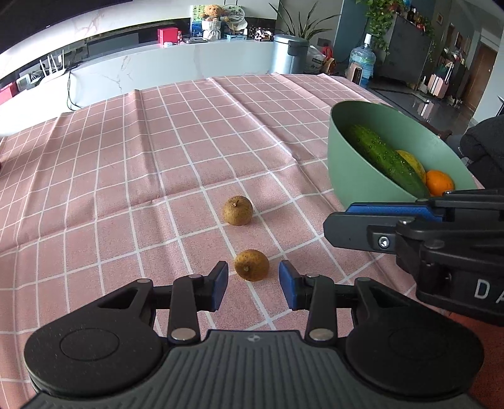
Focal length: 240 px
Which has the larger distance to the camera, the orange or the small brown fruit at (251, 263)?
(A) the orange (B) the small brown fruit
A
I'd like the distance from the camera to the cucumber.
(A) 7.0 cm (B) 22.6 cm (C) 12.6 cm
B
Before I pick it up, is the small brown fruit at (251, 263) wider than 4 cm?
(A) Yes (B) No
B
